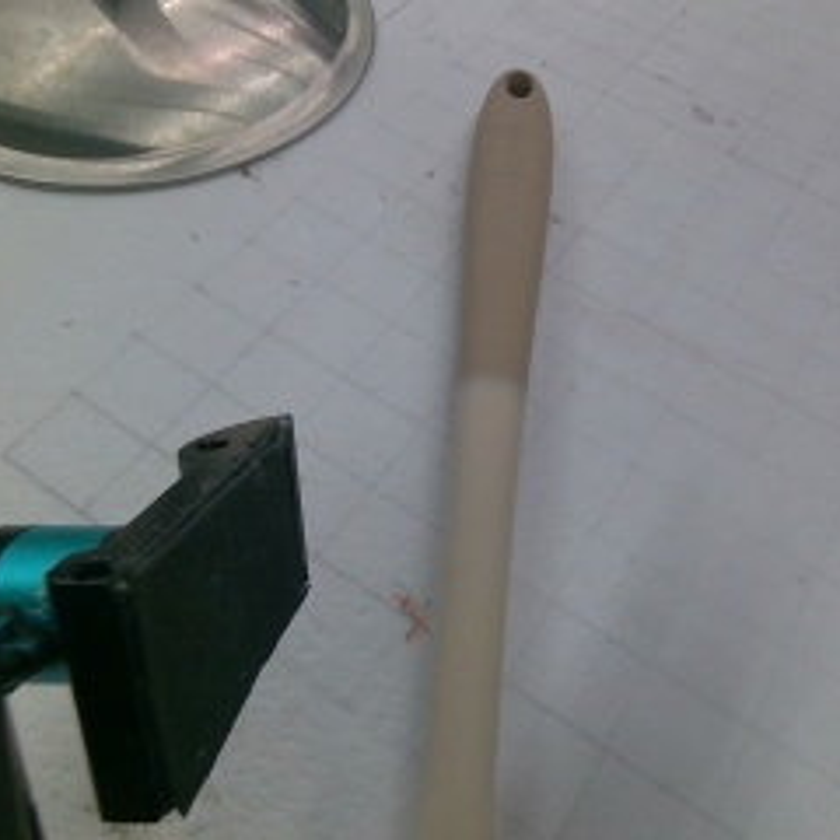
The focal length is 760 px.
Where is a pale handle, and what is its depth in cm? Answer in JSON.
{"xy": [509, 197], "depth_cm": 20.2}
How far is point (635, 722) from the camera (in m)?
0.152
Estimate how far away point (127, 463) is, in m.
0.167
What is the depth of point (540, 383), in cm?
18.9
